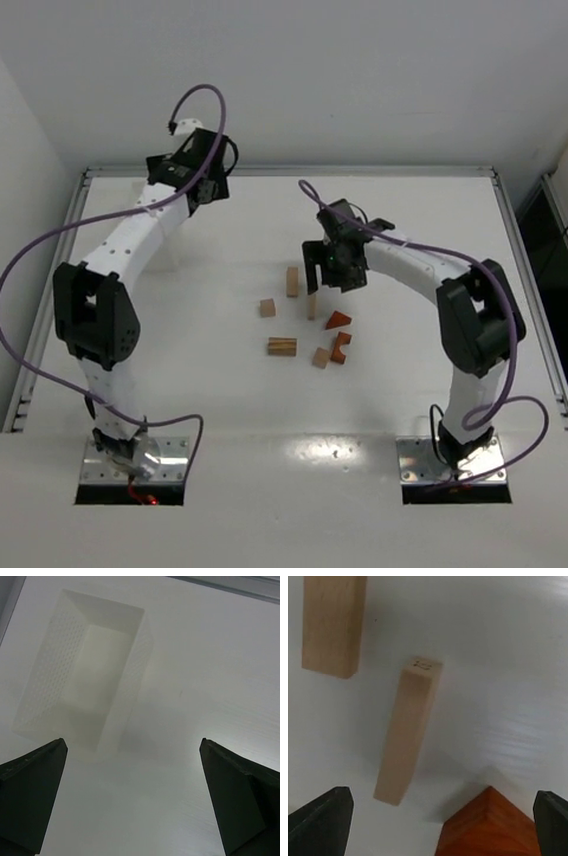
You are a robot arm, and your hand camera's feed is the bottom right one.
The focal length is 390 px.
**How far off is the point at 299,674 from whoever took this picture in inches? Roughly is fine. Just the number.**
8

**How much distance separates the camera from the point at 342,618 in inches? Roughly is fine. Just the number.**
7

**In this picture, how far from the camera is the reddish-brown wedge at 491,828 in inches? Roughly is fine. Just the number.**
7

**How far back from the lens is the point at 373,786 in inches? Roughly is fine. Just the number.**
9

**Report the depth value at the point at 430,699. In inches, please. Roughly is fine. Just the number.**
7

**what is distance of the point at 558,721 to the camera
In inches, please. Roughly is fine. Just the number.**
7

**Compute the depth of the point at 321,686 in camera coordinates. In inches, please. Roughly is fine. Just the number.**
8

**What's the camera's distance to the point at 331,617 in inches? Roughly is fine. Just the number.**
7

